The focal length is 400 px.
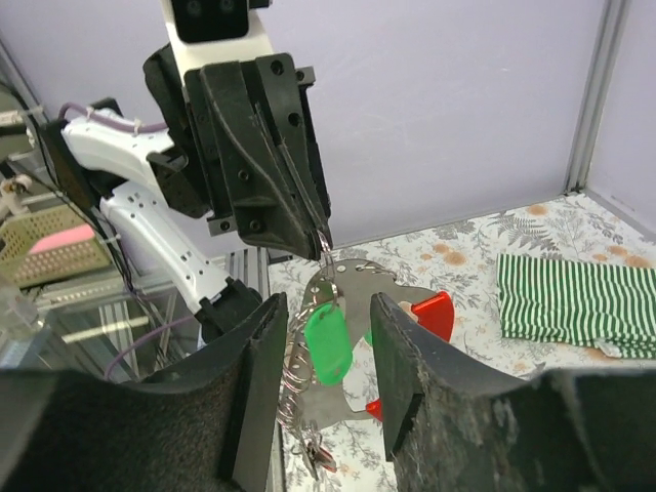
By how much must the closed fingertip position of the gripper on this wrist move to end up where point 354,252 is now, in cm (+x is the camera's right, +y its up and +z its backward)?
(4.7, 1.4, -67.9)

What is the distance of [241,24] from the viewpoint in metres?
0.225

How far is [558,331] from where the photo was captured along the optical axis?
0.585m

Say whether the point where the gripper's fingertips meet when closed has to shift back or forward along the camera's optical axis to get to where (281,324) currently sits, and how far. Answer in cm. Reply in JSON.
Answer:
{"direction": "back", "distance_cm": 2.1}

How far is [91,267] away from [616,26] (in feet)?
3.845

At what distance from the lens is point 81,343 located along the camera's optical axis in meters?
0.761

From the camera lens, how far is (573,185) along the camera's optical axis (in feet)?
3.017

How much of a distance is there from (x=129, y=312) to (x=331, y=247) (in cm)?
76.6

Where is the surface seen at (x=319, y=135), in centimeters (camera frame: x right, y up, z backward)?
(-2.4, 22.1, -77.2)

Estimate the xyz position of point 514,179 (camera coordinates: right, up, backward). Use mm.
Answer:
(412, 160, -902)

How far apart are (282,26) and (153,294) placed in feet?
1.921

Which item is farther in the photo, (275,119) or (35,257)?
(35,257)

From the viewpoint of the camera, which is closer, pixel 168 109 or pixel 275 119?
pixel 275 119

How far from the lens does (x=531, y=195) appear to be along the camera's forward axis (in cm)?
93.5

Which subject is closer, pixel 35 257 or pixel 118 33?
pixel 118 33

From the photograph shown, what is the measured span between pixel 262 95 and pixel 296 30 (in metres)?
0.533

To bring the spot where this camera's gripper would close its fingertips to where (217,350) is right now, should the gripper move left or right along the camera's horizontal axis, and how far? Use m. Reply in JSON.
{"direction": "left", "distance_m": 0.025}

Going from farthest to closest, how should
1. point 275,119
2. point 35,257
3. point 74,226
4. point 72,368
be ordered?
point 74,226
point 35,257
point 72,368
point 275,119

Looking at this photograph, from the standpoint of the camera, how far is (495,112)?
799 mm

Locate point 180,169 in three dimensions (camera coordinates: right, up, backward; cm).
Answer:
(-12.6, 6.8, -33.4)

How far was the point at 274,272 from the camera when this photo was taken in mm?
821

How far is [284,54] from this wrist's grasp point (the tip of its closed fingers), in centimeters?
14.4

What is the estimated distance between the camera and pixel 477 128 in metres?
0.814

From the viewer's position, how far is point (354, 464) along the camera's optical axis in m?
0.493

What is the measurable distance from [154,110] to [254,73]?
1.835ft

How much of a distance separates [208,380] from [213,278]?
0.500 metres

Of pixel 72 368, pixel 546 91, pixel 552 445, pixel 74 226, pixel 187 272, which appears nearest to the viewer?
pixel 552 445
